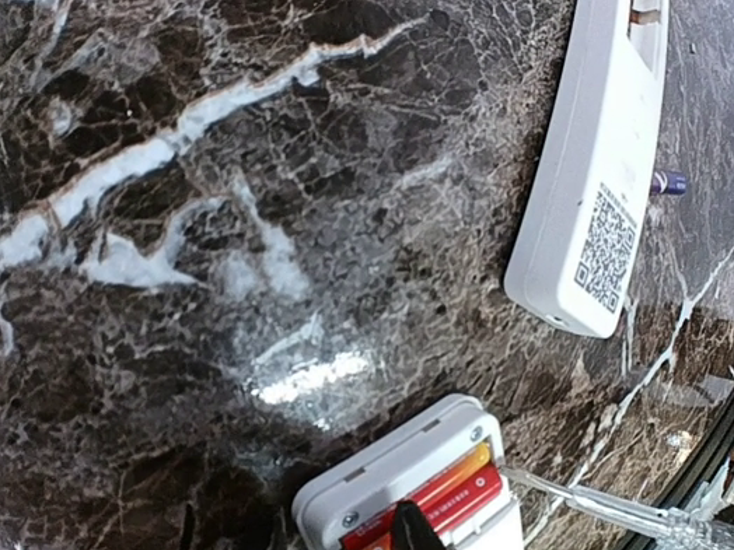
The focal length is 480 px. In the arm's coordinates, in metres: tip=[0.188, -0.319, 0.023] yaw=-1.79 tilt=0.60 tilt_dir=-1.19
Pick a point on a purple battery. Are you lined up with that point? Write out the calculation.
Purple battery: at (670, 182)
Going straight down, the gripper lands at: (341, 522)
Offset right in the picture ~ 0.151 m
Offset up in the picture ~ 0.079 m
Picture right, in the arm's axes = (cos(yaw), sin(yaw)) = (cos(-1.79), sin(-1.79)) = (-0.217, -0.976)
Picture up, in the arm's axes = (-sin(yaw), cos(yaw)) = (0.976, -0.217)
Move = offset right * picture right + offset up * picture up = 0.151 * (-0.217, -0.976) + 0.079 * (0.976, -0.217) = (0.044, -0.165) m
Target = tip + move = (0.188, -0.319) + (0.044, -0.165) = (0.232, -0.484) m
Distance to move = sqrt(0.044**2 + (-0.165)**2) = 0.171 m
Lined up (within 0.02 m)? 0.171 >= 0.02, so no
